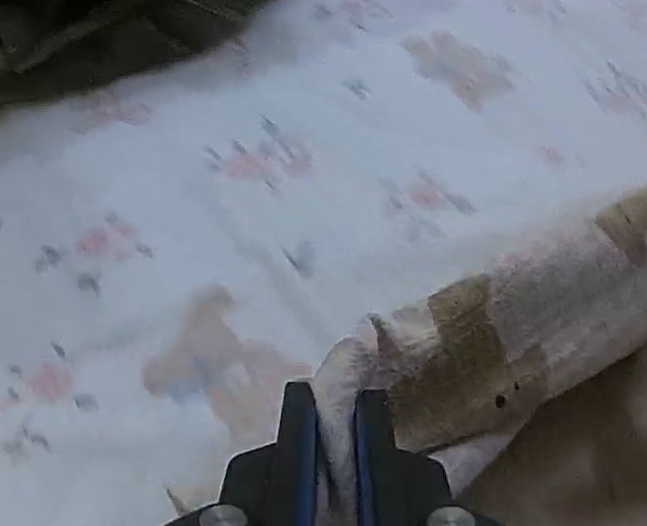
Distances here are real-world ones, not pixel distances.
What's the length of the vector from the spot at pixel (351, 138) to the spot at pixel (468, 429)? 19.1 cm
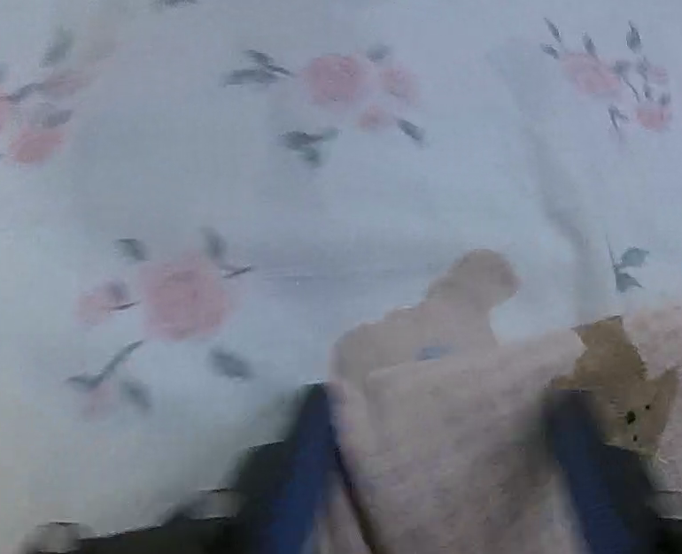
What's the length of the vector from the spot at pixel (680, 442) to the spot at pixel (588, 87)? 10.3 cm
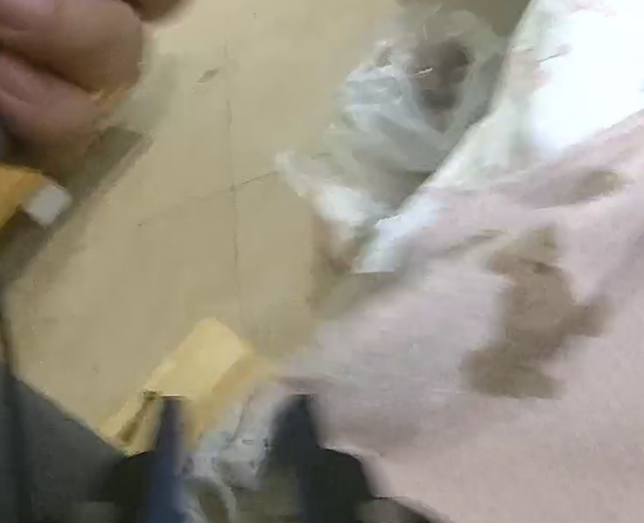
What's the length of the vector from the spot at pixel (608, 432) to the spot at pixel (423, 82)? 66.6 cm
